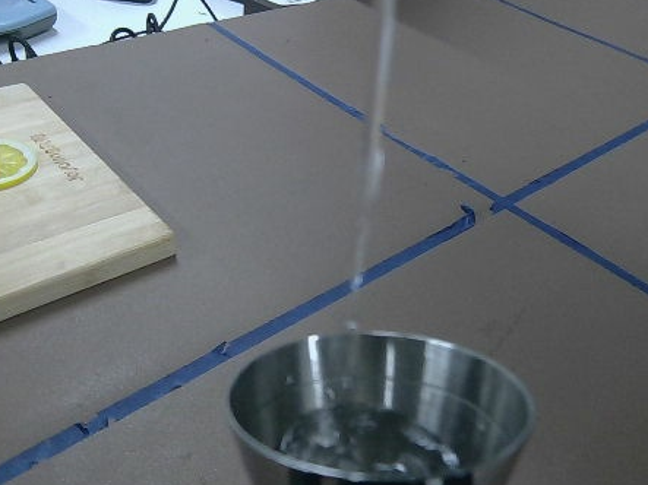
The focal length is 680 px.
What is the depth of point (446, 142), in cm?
58.9
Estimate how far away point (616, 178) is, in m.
0.570
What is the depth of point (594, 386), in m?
0.383
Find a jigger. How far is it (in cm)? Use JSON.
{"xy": [383, 440], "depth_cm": 13.6}
